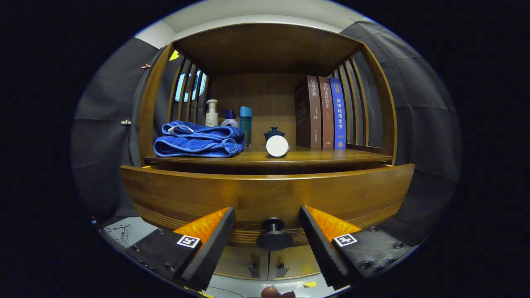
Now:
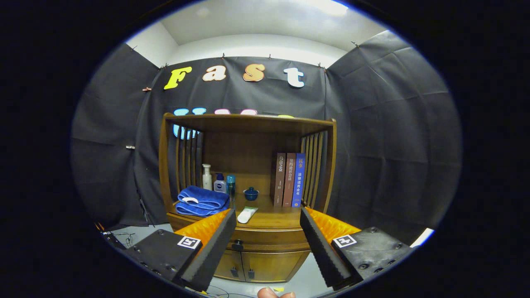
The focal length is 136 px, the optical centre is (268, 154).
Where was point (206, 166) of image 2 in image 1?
[211, 101]
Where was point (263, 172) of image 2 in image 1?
[286, 113]
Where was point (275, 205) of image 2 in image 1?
[312, 146]
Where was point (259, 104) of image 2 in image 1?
hidden
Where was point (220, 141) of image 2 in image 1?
[229, 82]
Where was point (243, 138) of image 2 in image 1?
[258, 76]
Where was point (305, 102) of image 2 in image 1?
hidden
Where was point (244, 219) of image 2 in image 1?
[275, 151]
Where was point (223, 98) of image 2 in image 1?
hidden
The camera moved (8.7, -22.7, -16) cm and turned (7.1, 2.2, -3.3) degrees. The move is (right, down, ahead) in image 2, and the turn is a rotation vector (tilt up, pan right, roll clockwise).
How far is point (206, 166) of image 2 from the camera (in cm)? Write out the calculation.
In image 1: (211, 101)
Lens distortion: too large to triangulate
Estimated depth ≈ 56.7 cm
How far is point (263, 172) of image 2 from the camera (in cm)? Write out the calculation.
In image 1: (286, 113)
Lens distortion: too large to triangulate
Estimated depth ≈ 71.1 cm
